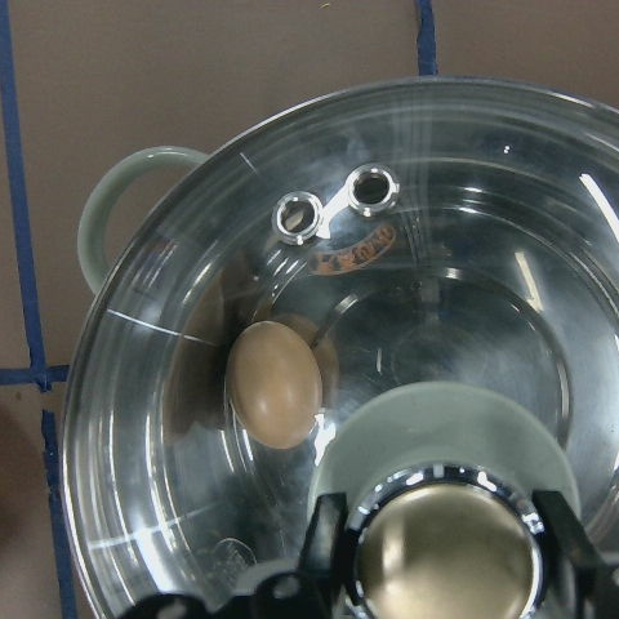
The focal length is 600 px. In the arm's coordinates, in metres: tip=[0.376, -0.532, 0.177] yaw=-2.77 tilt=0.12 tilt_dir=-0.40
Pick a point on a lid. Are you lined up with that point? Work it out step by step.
Lid: pixel (613, 286)
Where the gripper would land: (438, 529)
Gap right in the picture ≈ 0.068 m
Gap up in the picture ≈ 0.067 m
Picture right, in the arm's axes = (cos(yaw), sin(yaw)) = (cos(-2.77), sin(-2.77)) = (-0.932, -0.363)
Picture up, in the arm's axes = (-sin(yaw), cos(yaw)) = (0.363, -0.932)
Move = gap right × picture right + gap up × picture up = 0.068 × (-0.932, -0.363) + 0.067 × (0.363, -0.932) = (-0.039, -0.087) m
Target = tip + move = (0.376, -0.532) + (-0.039, -0.087) = (0.337, -0.619) m
Distance to move = √((-0.039)² + (-0.087)²) = 0.095 m
Lined up (within 0.02 m)? 0.095 ≥ 0.02, so no
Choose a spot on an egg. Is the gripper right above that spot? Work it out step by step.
Egg: pixel (275, 379)
Where the gripper would land: (438, 529)
Gap right in the picture ≈ -0.072 m
Gap up in the picture ≈ 0.029 m
Picture right, in the arm's axes = (cos(yaw), sin(yaw)) = (cos(-2.77), sin(-2.77)) = (-0.932, -0.363)
Picture up, in the arm's axes = (-sin(yaw), cos(yaw)) = (0.363, -0.932)
Move = gap right × picture right + gap up × picture up = -0.072 × (-0.932, -0.363) + 0.029 × (0.363, -0.932) = (0.078, -0.001) m
Target = tip + move = (0.376, -0.532) + (0.078, -0.001) = (0.454, -0.533) m
Distance to move = √(0.078² + (-0.001)²) = 0.078 m
Lined up (within 0.02 m)? 0.078 ≥ 0.02, so no
